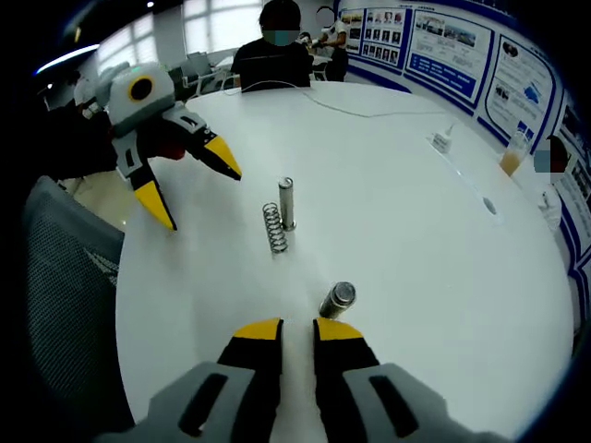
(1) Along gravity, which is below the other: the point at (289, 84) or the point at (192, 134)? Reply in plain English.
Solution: The one that's lower is the point at (289, 84).
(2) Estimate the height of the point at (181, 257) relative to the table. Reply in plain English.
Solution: The point at (181, 257) is 0 mm above the table.
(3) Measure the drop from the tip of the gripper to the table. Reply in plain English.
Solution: The fingertips are 21 mm off the table.
